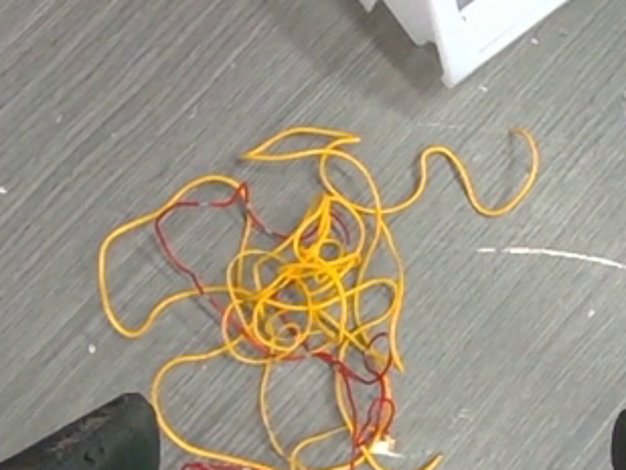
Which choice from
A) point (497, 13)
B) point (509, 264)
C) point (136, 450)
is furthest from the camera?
point (509, 264)

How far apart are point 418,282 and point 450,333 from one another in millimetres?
27

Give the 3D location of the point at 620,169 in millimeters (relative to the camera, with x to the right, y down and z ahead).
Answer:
(144, -31, 402)

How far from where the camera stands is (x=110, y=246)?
370 millimetres

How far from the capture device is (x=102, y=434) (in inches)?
4.94

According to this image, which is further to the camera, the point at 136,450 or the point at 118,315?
the point at 118,315

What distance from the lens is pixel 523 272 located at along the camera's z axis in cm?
38.9

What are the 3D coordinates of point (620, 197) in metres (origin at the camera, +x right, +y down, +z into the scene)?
(0.144, -0.018, 0.400)

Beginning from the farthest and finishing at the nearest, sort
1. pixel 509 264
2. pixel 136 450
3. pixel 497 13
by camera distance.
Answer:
1. pixel 509 264
2. pixel 497 13
3. pixel 136 450

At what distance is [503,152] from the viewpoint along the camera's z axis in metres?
0.396

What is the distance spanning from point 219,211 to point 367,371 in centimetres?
9.2

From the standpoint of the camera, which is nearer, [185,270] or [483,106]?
[185,270]

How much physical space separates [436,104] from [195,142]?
0.107 m

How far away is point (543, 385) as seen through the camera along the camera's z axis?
0.383 m

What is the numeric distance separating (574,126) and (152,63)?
190mm

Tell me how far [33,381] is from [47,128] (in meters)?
0.103

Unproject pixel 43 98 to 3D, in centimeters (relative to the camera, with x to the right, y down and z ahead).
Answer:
(-10.9, -5.5, 37.5)

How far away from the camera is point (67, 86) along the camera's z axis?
0.377 metres

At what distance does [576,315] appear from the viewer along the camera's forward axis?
15.32 inches

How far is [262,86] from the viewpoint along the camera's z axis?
15.23 inches

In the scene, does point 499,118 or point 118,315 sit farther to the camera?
point 499,118

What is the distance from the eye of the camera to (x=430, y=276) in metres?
0.384

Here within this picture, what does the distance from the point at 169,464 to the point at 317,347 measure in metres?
0.078
